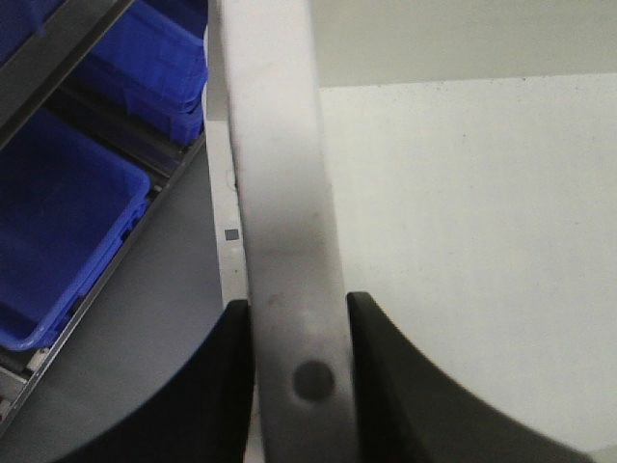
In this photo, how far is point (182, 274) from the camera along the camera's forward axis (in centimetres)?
114.5

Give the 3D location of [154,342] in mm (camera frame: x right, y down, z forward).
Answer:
(-325, 296, 1102)

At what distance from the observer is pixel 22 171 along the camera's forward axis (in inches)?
41.63

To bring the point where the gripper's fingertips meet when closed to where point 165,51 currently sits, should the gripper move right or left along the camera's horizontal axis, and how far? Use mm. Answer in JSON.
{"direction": "left", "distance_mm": 201}

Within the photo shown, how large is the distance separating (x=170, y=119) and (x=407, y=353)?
2.835 feet

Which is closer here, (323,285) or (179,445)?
(179,445)

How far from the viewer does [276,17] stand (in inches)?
3.72

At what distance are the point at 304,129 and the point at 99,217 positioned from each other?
1033 mm

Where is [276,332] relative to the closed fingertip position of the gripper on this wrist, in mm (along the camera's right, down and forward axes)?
(-4, -9, -34)

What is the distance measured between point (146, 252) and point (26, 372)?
342 millimetres

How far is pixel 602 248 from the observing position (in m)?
0.32

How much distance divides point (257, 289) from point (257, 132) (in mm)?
30

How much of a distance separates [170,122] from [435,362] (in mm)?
750

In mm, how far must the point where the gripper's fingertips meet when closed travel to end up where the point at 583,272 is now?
275

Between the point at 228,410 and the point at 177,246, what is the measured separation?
110.2 cm

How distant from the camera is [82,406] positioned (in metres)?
1.04

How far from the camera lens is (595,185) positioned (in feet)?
1.08

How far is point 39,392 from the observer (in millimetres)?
1021

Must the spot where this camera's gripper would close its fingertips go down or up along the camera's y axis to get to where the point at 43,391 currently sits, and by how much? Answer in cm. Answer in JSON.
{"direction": "down", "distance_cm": 34.7}

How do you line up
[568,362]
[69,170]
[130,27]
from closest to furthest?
1. [568,362]
2. [130,27]
3. [69,170]

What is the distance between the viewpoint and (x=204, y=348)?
0.09 meters

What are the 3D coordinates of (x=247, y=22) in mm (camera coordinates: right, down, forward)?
(-10, -38, 94)

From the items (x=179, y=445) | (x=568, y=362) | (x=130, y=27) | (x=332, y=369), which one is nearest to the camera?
(x=179, y=445)

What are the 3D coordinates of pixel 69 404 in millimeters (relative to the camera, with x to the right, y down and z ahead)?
(-487, 410, 1038)

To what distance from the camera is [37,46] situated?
1.406 feet

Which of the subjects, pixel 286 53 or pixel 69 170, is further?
pixel 69 170
